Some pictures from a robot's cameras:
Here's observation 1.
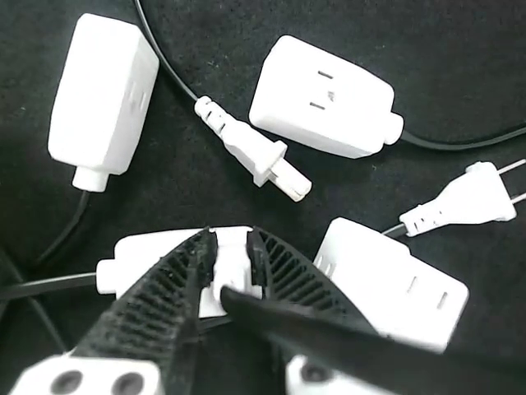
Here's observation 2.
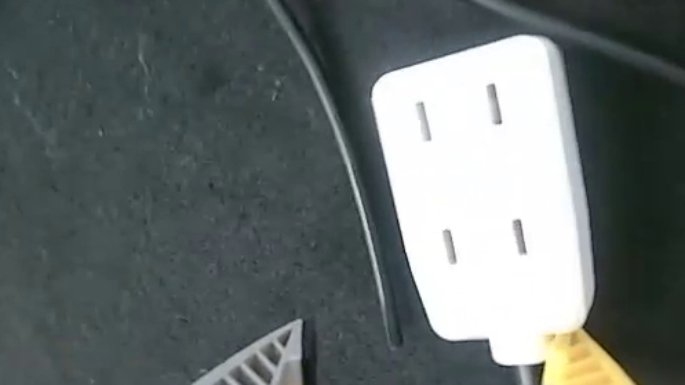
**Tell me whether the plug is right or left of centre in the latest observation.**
right

